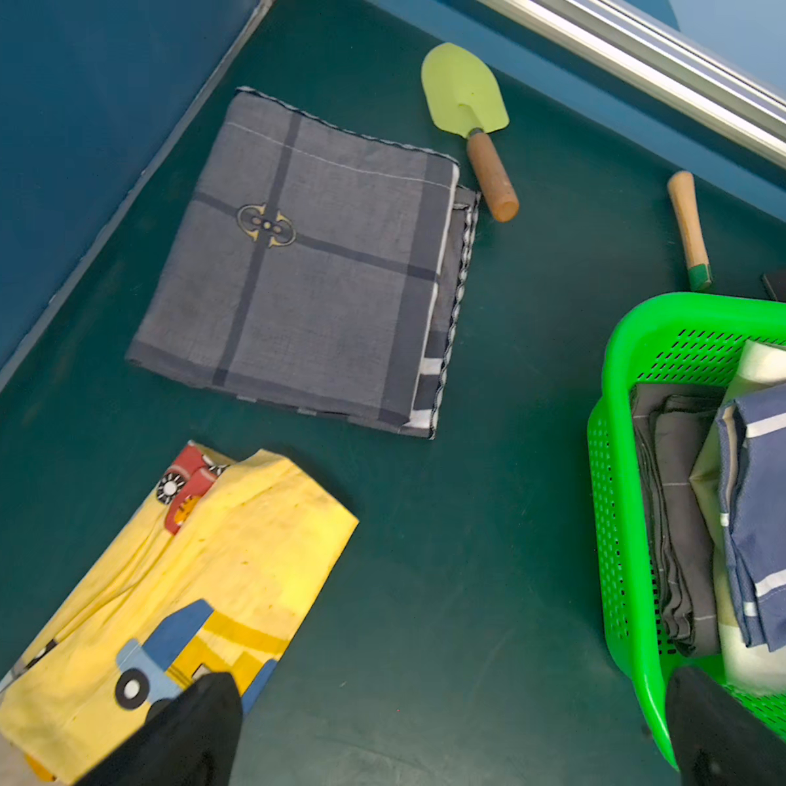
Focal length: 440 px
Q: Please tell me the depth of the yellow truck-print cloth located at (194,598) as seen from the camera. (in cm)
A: about 25.5 cm
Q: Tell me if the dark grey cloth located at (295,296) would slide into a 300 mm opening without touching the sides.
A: yes
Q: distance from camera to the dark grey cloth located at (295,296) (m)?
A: about 0.313 m
